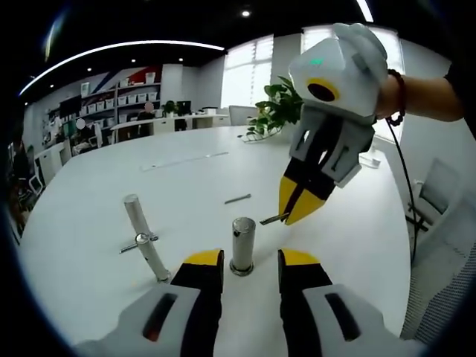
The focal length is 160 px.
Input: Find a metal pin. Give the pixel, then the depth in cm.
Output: column 243, row 239, 12.4 cm
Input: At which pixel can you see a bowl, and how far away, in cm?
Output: not in this picture
